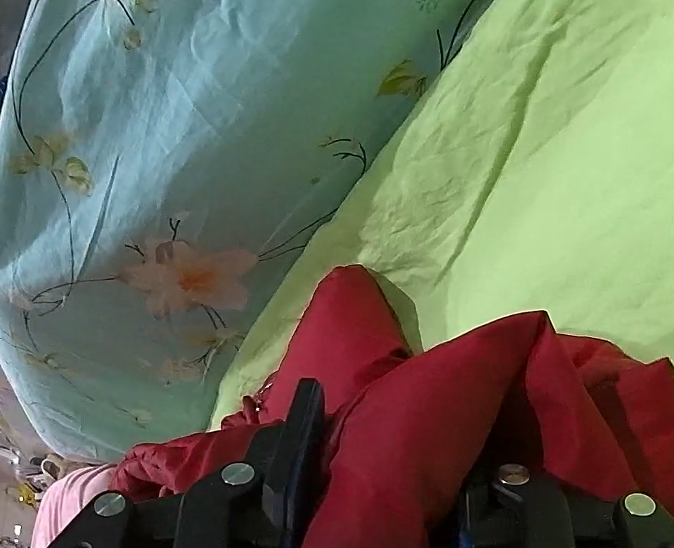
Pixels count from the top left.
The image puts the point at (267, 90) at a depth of 200 mm.
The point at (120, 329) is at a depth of 351 mm.
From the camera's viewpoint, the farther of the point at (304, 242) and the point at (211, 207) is the point at (304, 242).
